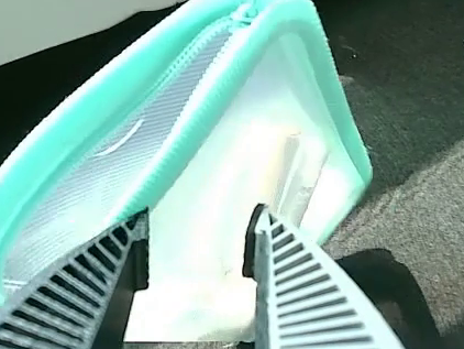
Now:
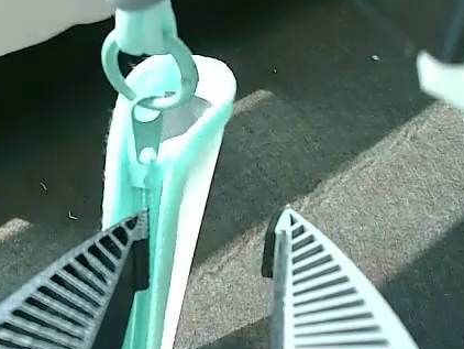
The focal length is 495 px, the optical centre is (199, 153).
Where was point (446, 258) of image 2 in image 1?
out of view
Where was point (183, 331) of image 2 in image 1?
hidden
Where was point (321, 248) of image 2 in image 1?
on the gripper
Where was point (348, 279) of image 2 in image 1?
on the gripper
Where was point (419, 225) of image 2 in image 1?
out of view
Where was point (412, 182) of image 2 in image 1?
out of view
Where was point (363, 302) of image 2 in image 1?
on the gripper
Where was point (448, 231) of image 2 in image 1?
out of view
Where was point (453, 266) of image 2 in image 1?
out of view
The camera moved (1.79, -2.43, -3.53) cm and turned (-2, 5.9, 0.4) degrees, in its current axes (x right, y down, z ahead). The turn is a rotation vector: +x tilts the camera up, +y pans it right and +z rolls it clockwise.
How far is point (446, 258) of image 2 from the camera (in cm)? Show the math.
Match in image 1: out of view, so can't triangulate
Depth ≈ 40.0 cm
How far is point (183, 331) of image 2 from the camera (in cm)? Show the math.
Match in image 1: hidden, so can't triangulate
Depth ≈ 34.3 cm
